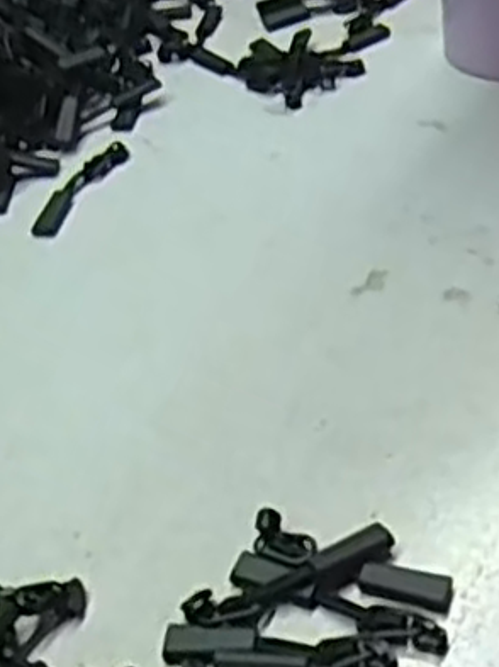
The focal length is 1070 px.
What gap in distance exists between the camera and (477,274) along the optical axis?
1.197 ft

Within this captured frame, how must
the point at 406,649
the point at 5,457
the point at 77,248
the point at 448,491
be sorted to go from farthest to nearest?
the point at 77,248 > the point at 5,457 > the point at 448,491 > the point at 406,649

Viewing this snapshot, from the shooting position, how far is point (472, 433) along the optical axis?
0.319 metres

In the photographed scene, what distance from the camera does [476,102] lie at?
0.441 m

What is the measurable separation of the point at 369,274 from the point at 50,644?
0.159 metres

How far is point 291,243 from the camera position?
39.3 cm

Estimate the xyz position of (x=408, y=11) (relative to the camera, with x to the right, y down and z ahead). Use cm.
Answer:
(7.7, -15.8, 50.8)

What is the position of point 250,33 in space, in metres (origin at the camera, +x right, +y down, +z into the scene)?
(0.000, -0.147, 0.515)

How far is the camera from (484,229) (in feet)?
1.247

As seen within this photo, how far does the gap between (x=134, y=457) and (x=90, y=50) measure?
0.226m

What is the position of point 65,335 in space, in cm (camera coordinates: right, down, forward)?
(-6.3, 0.0, 38.0)

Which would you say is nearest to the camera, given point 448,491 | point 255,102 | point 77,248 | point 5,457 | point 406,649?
point 406,649

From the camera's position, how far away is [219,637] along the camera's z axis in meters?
0.280

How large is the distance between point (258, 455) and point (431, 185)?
0.461ft

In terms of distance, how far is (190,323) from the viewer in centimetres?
37.2

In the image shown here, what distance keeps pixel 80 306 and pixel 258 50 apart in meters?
0.177

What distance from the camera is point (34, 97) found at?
469 mm

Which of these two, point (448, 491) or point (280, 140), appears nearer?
point (448, 491)

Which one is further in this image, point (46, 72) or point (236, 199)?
point (46, 72)

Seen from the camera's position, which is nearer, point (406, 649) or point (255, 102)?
point (406, 649)

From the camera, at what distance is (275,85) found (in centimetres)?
47.0

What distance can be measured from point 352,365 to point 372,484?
0.050 meters

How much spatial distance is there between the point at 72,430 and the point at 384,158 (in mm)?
168
